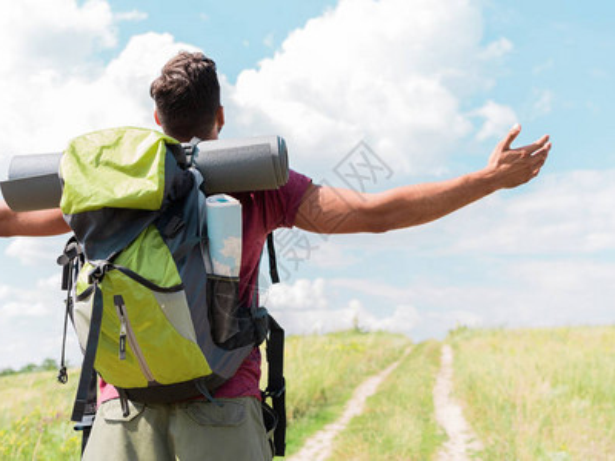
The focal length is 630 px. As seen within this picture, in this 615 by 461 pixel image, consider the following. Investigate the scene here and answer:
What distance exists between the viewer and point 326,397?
11612mm

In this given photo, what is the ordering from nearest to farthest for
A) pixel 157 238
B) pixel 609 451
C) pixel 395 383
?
pixel 157 238, pixel 609 451, pixel 395 383

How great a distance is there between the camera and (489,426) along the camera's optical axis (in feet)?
29.5

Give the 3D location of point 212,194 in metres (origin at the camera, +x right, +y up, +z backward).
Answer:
(-0.40, 0.15, -2.67)

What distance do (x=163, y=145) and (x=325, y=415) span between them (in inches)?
334

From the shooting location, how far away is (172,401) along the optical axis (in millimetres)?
2513

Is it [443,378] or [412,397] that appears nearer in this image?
[412,397]

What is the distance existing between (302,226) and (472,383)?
10.5 m

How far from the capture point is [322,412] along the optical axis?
10.4m

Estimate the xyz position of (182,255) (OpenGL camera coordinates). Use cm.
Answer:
(-47, -10, -238)

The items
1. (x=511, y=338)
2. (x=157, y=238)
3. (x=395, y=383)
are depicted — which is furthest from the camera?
(x=511, y=338)

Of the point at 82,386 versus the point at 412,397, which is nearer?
the point at 82,386

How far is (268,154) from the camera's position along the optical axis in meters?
2.54

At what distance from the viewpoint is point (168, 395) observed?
2482 millimetres

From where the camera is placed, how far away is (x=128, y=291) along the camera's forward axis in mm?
2284

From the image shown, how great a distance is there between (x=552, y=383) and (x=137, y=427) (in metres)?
10.3

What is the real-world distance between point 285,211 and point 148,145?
2.23 feet

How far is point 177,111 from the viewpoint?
9.40ft

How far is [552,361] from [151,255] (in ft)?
41.8

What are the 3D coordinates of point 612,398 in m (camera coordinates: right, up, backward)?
(4.68, -2.58, -9.68)

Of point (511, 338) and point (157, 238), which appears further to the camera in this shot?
point (511, 338)

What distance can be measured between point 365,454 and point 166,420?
569cm

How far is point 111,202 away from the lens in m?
2.33
